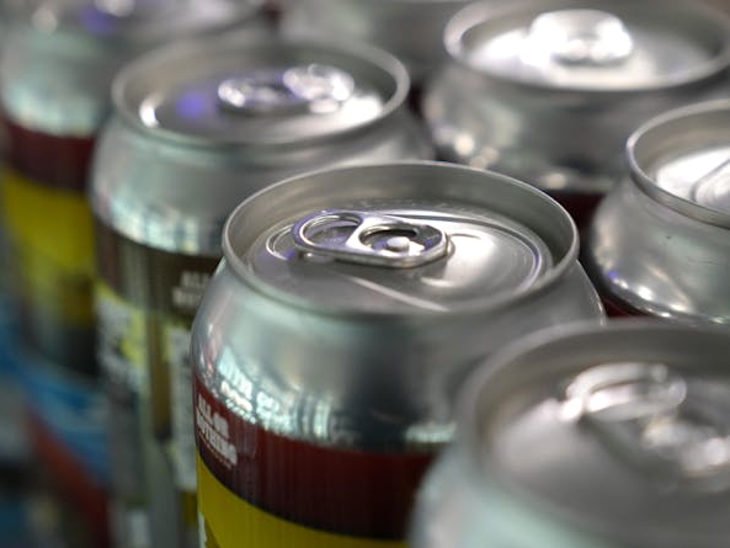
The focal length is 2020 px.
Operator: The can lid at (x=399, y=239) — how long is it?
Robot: About 55 mm
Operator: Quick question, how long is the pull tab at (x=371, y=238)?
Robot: About 24 mm
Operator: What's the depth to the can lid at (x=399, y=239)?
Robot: About 314 mm
